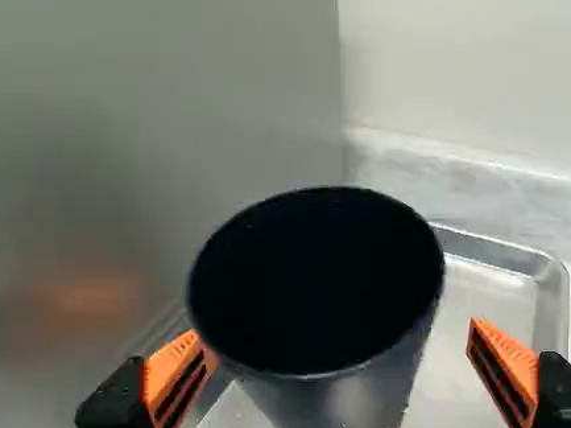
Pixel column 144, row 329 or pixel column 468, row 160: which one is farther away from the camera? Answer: pixel column 468, row 160
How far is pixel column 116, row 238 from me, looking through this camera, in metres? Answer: 0.162 m
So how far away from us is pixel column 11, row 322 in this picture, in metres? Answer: 0.135 m
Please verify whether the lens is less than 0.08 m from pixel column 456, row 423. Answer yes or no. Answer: no
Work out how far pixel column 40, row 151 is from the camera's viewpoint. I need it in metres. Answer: 0.134 m
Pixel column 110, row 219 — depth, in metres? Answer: 0.158 m
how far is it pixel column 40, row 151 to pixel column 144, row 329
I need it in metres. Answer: 0.101 m
